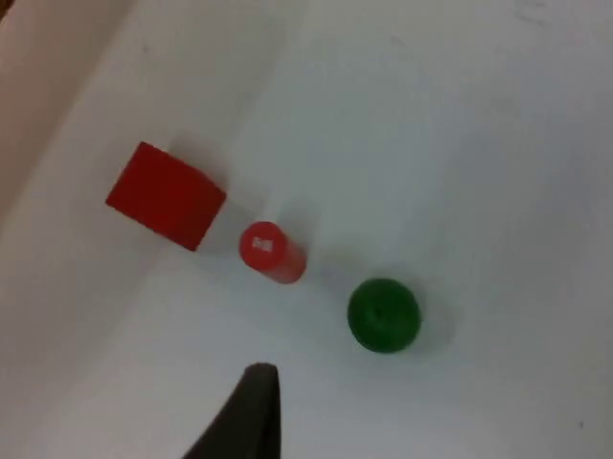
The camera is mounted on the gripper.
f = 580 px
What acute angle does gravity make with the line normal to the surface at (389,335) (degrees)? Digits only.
31

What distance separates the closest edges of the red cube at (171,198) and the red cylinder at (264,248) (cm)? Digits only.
5

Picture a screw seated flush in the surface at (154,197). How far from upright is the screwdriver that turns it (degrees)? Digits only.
8

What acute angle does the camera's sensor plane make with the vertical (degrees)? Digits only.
72

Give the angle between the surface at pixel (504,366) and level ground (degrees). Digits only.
0

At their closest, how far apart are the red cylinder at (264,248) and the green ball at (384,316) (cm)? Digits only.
4

